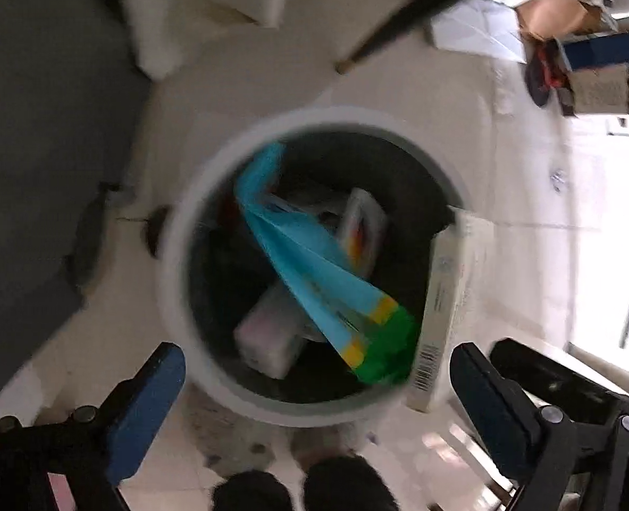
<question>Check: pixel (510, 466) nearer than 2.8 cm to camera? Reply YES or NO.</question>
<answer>NO</answer>
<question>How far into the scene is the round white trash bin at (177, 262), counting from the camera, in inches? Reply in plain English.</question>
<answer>The round white trash bin at (177, 262) sits 8.3 in from the camera.</answer>
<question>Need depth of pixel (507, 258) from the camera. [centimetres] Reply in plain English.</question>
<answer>Relative to the camera, pixel (507, 258) sits at a depth of 62.7 cm.</answer>
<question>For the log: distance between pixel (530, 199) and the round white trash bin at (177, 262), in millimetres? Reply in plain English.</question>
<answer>The real-world distance between pixel (530, 199) and the round white trash bin at (177, 262) is approximately 709 mm.</answer>
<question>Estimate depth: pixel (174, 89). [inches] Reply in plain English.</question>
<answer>Pixel (174, 89) is at a depth of 15.5 in.</answer>
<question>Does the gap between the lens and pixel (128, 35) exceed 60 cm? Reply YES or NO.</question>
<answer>NO</answer>
